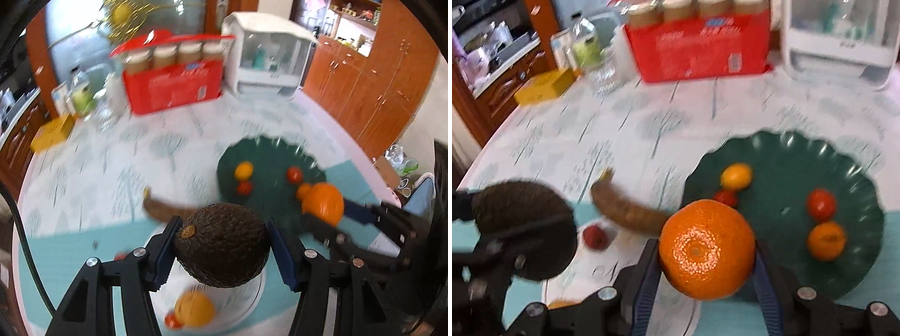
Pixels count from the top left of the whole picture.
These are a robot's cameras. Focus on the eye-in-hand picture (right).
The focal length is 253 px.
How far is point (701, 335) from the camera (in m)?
0.212
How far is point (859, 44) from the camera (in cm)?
36.6
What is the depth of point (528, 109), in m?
0.573
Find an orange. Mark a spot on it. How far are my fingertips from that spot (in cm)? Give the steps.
Where the fingertips would meet: at (708, 248), depth ≈ 12.9 cm
Orange: at (707, 250), depth ≈ 9.9 cm
Ahead = object depth − fingertip depth = 9.9 − 12.9 = -3.0 cm
Right of the fingertips ≈ 0.0 cm
Down from the fingertips ≈ -0.8 cm
Total distance = √(ahead² + right² + down²) = √((-3.0)² + 0.0² + (-0.8)²) = 3.1 cm
